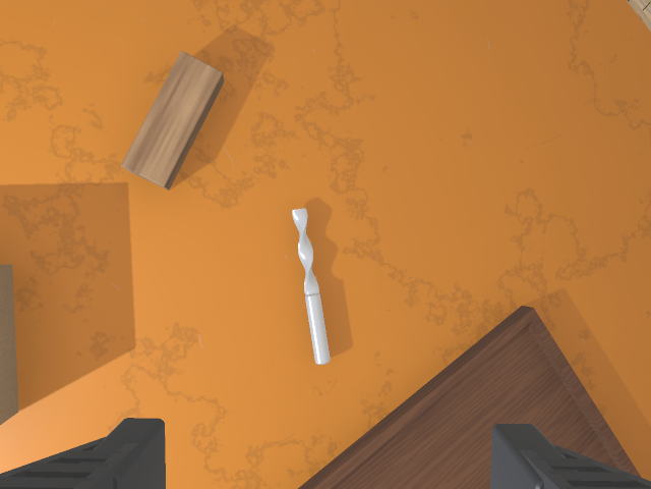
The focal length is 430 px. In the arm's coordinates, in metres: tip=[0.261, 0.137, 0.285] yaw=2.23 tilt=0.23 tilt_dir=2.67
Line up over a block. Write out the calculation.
Block: pixel (174, 120)
Spot straight below the gripper: (269, 323)
Error right in the image ~ -0.063 m
Error up in the image ~ 0.131 m
Image right, in the arm's axes = (cos(yaw), sin(yaw)) = (cos(2.23), sin(2.23)) = (-0.612, 0.790)
Image up, in the arm's axes = (-sin(yaw), cos(yaw)) = (-0.790, -0.612)
Move = error right * image right + error up * image up = -0.063 * (-0.612, 0.790) + 0.131 * (-0.790, -0.612) = (-0.065, -0.130) m
New position = tip + move = (0.261, 0.137) + (-0.065, -0.130) = (0.196, 0.007) m
Length of the move = sqrt((-0.065)**2 + (-0.130)**2) = 0.145 m
Lined up already (within 0.02 m)? 0.145 >= 0.02, so no
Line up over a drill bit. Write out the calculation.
Drill bit: pixel (311, 290)
Spot straight below the gripper: (269, 323)
Error right in the image ~ 0.028 m
Error up in the image ~ 0.024 m
Image right, in the arm's axes = (cos(yaw), sin(yaw)) = (cos(2.23), sin(2.23)) = (-0.612, 0.790)
Image up, in the arm's axes = (-sin(yaw), cos(yaw)) = (-0.790, -0.612)
Move = error right * image right + error up * image up = 0.028 * (-0.612, 0.790) + 0.024 * (-0.790, -0.612) = (-0.036, 0.007) m
New position = tip + move = (0.261, 0.137) + (-0.036, 0.007) = (0.225, 0.144) m
Length of the move = sqrt((-0.036)**2 + 0.007**2) = 0.037 m
Lined up already (within 0.02 m)? 0.037 >= 0.02, so no
